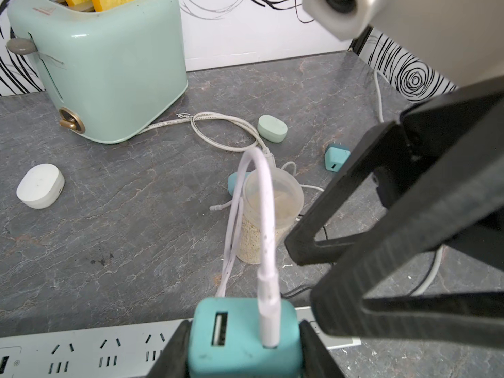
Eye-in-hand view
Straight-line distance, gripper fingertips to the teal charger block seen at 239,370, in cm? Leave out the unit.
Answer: 2.6
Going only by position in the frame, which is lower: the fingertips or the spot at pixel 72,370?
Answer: the spot at pixel 72,370
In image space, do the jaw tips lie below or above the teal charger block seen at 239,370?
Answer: above
